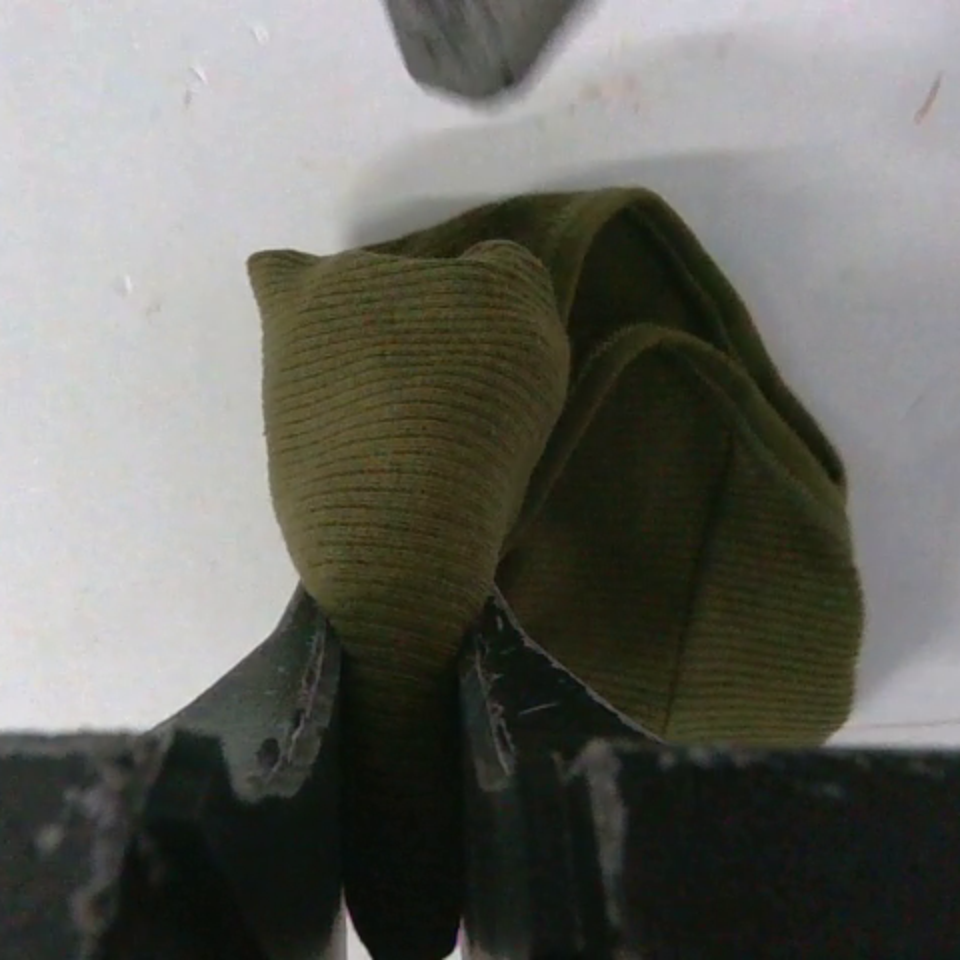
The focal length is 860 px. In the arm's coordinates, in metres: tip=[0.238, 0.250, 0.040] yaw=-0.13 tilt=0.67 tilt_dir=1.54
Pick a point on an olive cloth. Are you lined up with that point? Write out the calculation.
Olive cloth: at (611, 495)
Where the gripper would land if it went straight down: (417, 536)
Offset right in the picture ≈ 0.037 m
Offset up in the picture ≈ 0.013 m
Picture right, in the arm's axes = (cos(yaw), sin(yaw)) = (cos(-0.13), sin(-0.13)) = (0.992, -0.130)
Picture up, in the arm's axes = (-sin(yaw), cos(yaw)) = (0.130, 0.992)
Move = offset right * picture right + offset up * picture up = 0.037 * (0.992, -0.130) + 0.013 * (0.130, 0.992) = (0.038, 0.008) m
Goal = tip + move = (0.238, 0.250) + (0.038, 0.008) = (0.276, 0.258) m
Length of the move = sqrt(0.038^2 + 0.008^2) = 0.039 m
Lined up (within 0.02 m)? 0.039 >= 0.02, so no
